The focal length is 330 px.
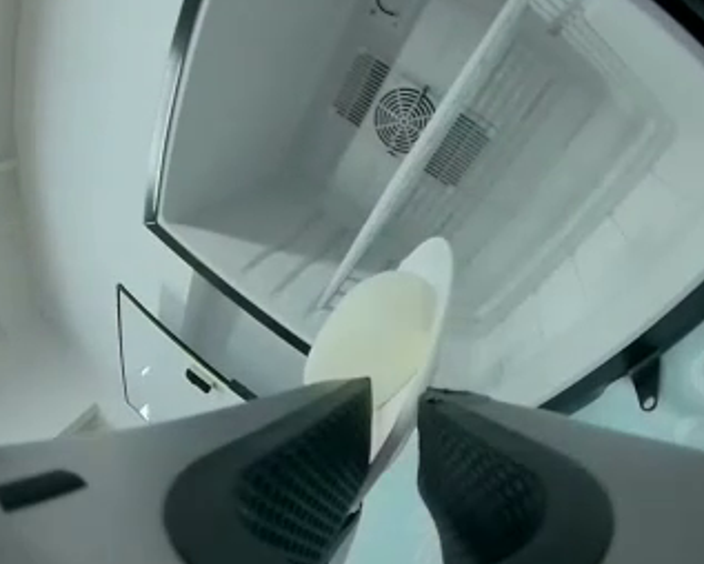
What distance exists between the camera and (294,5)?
0.248 metres

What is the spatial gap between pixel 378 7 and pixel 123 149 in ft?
3.615

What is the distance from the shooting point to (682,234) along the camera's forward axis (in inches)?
7.17

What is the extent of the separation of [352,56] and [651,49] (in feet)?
1.063

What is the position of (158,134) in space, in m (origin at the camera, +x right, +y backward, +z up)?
(-0.184, -0.276, 0.130)

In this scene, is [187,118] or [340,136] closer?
[187,118]

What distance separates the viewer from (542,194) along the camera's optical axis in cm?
35.0

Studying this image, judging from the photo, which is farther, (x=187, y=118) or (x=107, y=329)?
(x=107, y=329)

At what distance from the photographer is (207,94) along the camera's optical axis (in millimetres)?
261

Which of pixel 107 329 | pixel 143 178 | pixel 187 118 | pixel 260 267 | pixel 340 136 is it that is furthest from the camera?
pixel 107 329

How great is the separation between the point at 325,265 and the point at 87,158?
4.456 feet

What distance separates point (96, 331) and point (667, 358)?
268.4cm

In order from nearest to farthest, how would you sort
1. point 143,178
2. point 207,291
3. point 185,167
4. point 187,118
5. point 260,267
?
point 187,118 → point 185,167 → point 260,267 → point 143,178 → point 207,291

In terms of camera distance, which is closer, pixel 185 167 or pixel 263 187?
pixel 185 167

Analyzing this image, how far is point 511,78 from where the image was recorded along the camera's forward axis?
11.64 inches

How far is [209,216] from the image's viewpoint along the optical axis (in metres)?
0.368

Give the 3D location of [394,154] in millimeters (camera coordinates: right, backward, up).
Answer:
(52, -398, 160)

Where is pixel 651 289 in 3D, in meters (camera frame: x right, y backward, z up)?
(0.220, -0.195, -0.015)

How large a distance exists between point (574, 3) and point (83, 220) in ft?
6.233

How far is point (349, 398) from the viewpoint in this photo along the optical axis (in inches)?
4.04

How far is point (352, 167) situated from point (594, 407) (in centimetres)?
39.1

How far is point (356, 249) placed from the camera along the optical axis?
1.034ft

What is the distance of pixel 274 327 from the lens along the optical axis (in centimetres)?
34.9
